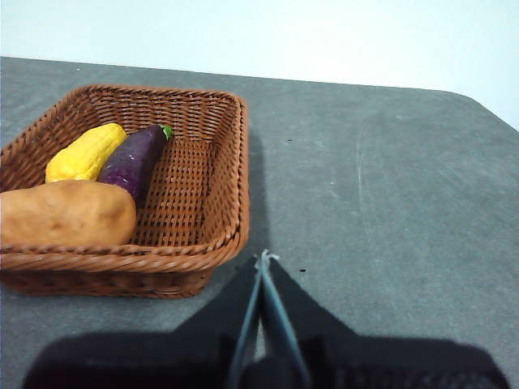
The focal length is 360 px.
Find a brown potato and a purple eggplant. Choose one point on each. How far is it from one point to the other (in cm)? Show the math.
Brown potato: at (66, 214), depth ~ 22.0 cm
Purple eggplant: at (136, 160), depth ~ 30.7 cm
Difference across the image ~ 4.1 cm
Depth difference = 30.7 - 22.0 = 8.7 cm
Straight-line distance = sqrt(difference across the image**2 + depth difference**2) = sqrt(4.1**2 + 8.7**2) = 9.6 cm
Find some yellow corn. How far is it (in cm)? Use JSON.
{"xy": [85, 151], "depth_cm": 30.8}
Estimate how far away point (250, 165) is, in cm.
42.1
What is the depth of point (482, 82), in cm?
71.2
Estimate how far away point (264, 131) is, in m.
0.501
